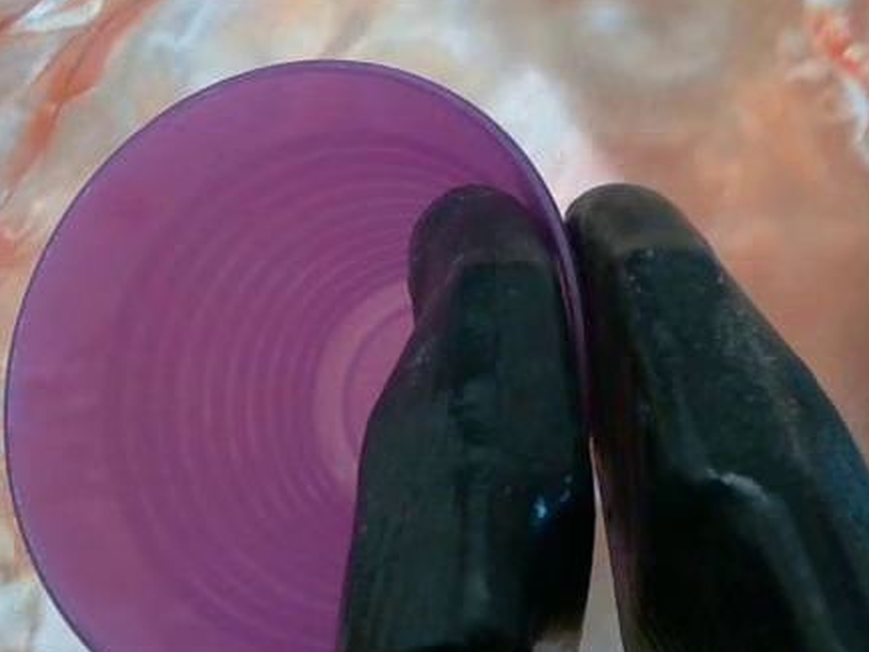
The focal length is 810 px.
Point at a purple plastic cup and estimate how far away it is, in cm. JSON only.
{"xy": [215, 319], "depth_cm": 14.1}
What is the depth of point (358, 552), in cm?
5.7
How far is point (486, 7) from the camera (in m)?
0.258
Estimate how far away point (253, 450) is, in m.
0.141
